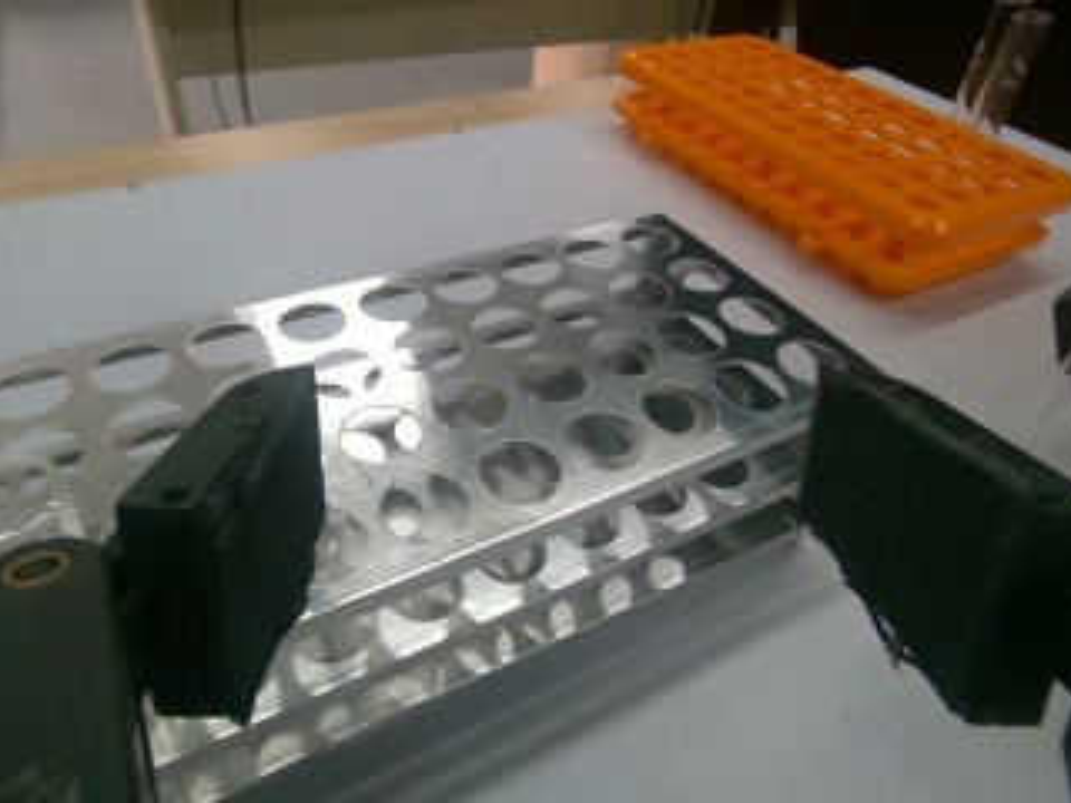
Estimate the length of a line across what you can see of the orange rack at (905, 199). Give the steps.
Actual size ≈ 23.4 cm
Edges: (631, 78), (1016, 251)
Size in pixels = √((1016 − 631)² + (251 − 78)²) = 422 px
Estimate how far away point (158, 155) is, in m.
0.459
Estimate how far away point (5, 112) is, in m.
2.059
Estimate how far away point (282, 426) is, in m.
0.085
